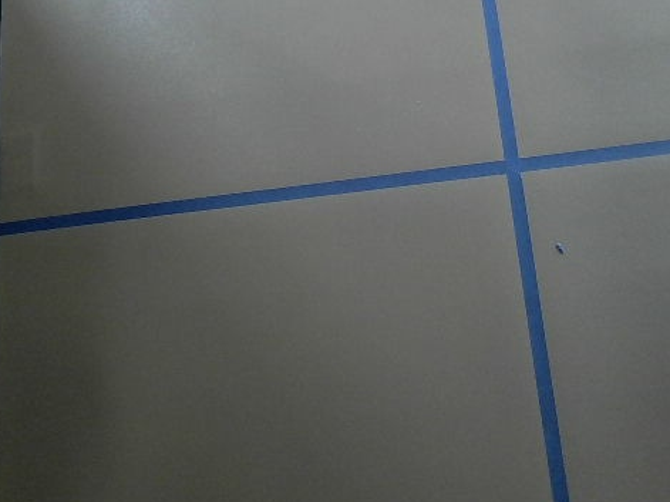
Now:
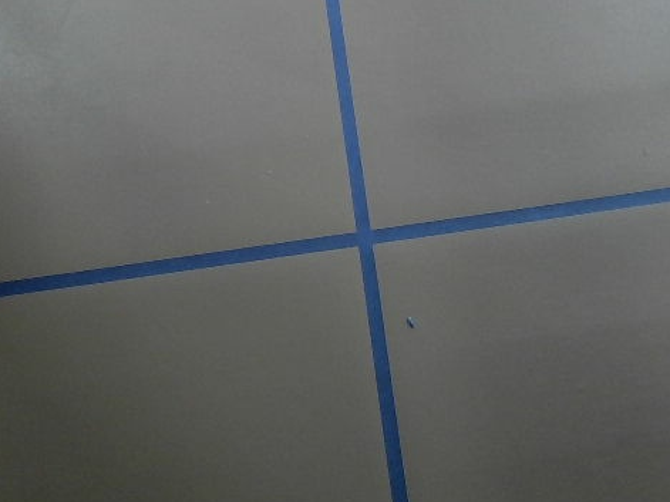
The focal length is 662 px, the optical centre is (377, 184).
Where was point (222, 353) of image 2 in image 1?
[375, 271]
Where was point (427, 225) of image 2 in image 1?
[576, 154]
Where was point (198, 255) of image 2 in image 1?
[351, 179]
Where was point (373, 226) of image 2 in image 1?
[521, 155]
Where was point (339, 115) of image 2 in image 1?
[487, 47]
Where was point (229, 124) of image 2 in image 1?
[379, 56]
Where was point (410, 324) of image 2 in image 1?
[559, 250]
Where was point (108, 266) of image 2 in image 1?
[268, 188]
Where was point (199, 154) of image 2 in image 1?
[351, 84]
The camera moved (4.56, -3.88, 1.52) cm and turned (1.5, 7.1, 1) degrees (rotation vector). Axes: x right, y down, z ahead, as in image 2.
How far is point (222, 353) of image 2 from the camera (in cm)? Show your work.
In image 1: (375, 271)
Lens distortion: small
Corrected for the turn = (375, 271) rotated by (-1.5, -7.1, -1) degrees = (294, 290)
Parallax in x = 294 - 222 = 72 px
Pixels from centre = 294 - 377 = -83 px
Depth = (focal length * move right - pixels from centre * move ahead) / parallax = (662 * 4.56 - (-83) * 1.52) / 72 = (3018.72 - (-126.16)) / 72 = 3144.88 / 72 = 43.7 cm
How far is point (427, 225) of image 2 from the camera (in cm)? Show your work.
In image 1: (576, 154)
Lens distortion: small
Corrected for the turn = (576, 154) rotated by (-1.5, -7.1, -1) degrees = (489, 169)
Parallax in x = 489 - 427 = 62 px
Pixels from centre = 489 - 377 = 112 px
Depth = (focal length * move right - pixels from centre * move ahead) / parallax = (662 * 4.56 - 112 * 1.52) / 62 = (3018.72 - 170.24) / 62 = 2848.48 / 62 = 45.9 cm
